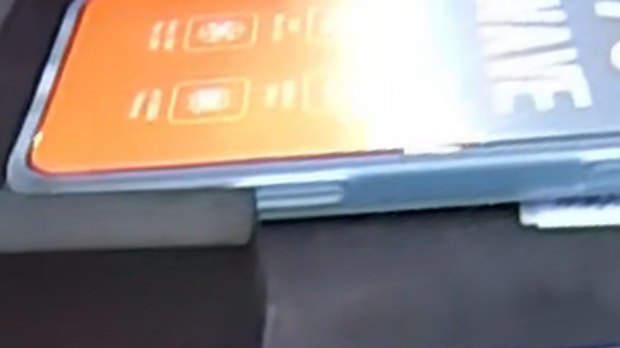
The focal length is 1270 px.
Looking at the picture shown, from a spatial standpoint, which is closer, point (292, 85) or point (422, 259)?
point (422, 259)

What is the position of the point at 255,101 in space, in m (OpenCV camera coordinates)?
(-0.010, -0.013, 0.236)

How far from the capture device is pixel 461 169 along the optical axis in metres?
0.216

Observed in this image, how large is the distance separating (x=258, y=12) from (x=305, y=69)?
0.085 feet

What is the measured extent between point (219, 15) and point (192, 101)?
3.4 cm

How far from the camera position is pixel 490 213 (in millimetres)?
219

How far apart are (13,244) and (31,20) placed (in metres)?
0.083

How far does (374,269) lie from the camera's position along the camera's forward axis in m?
0.214

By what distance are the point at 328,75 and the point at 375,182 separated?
1.38 inches

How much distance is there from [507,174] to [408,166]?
1.7 cm

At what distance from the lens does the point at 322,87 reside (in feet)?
0.792

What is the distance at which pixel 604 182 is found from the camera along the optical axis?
0.216 m

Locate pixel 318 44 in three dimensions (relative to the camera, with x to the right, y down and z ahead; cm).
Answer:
(0.2, -2.6, 25.4)

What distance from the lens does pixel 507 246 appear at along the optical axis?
8.47 inches

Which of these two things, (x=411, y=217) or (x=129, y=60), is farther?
(x=129, y=60)

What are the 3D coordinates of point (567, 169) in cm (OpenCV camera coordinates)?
(4.4, -0.1, 21.6)

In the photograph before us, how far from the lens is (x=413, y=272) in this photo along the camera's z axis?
214 millimetres

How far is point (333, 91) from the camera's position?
0.240m

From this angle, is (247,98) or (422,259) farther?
(247,98)

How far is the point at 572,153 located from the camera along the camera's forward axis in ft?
0.706

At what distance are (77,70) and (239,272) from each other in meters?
0.081
